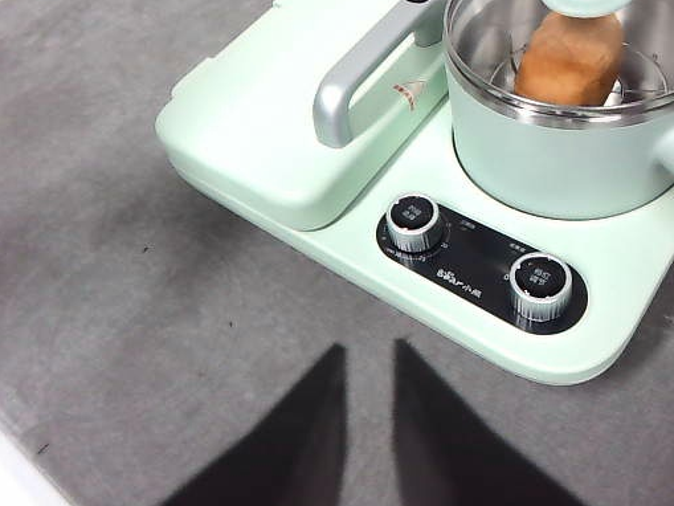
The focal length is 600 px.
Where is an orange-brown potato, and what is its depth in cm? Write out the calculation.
Position in the image: (572, 58)
Endpoints: (525, 55), (618, 62)
Apparent size = √((618 − 525)² + (62 − 55)²) = 93 px
Physical size ≈ 5.2 cm
Distance = focal length × physical size / apparent size = 600 × 5.2 / 93 = 33.5 cm
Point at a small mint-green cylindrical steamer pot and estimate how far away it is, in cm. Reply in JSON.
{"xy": [560, 162], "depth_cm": 32.4}
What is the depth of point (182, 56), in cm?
64.0
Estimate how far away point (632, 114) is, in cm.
29.4
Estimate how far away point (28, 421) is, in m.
0.41
